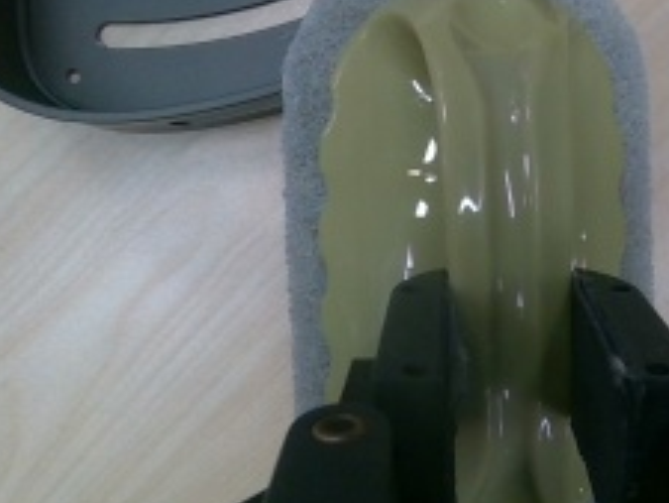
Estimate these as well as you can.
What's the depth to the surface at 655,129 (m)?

0.221 meters

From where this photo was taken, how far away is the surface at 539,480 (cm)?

10.0 centimeters

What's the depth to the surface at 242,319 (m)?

0.235 meters

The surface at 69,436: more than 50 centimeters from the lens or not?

nope

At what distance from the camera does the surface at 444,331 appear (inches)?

3.3 inches

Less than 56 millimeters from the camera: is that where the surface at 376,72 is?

nope

